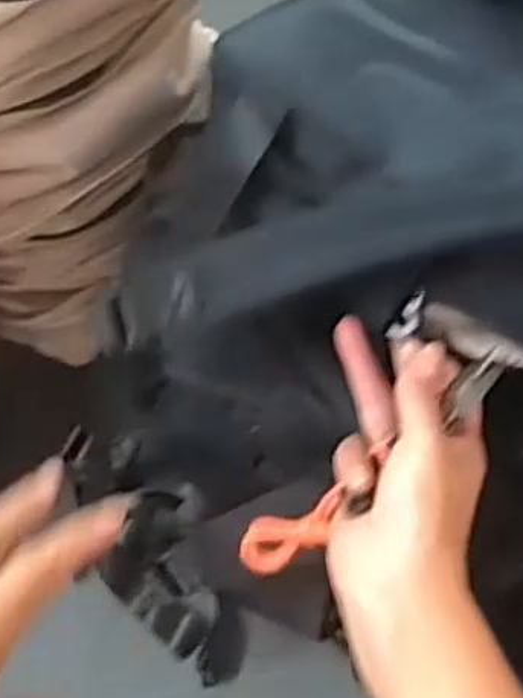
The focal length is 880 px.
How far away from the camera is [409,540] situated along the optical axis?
38.0cm

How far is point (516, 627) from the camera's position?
44.3 centimetres

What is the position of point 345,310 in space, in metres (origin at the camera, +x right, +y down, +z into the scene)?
(0.043, -0.020, 0.452)

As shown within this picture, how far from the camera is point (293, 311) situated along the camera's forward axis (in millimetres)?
475

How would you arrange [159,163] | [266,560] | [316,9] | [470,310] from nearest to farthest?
[470,310]
[266,560]
[316,9]
[159,163]

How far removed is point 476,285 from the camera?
428mm

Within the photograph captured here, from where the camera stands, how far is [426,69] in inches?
20.90

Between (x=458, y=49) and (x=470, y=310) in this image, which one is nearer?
(x=470, y=310)

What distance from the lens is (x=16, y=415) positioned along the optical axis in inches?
32.71

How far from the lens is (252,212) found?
1.514 feet

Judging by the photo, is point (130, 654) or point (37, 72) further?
point (130, 654)

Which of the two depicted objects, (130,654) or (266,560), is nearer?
(266,560)

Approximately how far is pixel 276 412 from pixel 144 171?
0.261 m

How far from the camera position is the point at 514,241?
420 mm

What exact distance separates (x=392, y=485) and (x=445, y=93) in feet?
0.814

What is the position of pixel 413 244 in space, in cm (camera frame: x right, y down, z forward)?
(7.6, -5.2, 43.2)

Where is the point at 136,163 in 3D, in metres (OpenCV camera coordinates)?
(-0.096, -0.142, 0.670)

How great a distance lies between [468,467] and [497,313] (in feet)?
0.252

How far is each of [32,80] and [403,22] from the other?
26.5 centimetres

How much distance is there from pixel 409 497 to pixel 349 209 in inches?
5.83

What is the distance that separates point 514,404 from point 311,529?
11.8cm

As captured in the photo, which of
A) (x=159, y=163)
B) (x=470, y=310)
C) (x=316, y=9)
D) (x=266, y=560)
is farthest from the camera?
(x=159, y=163)

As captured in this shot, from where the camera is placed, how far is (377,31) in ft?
1.784
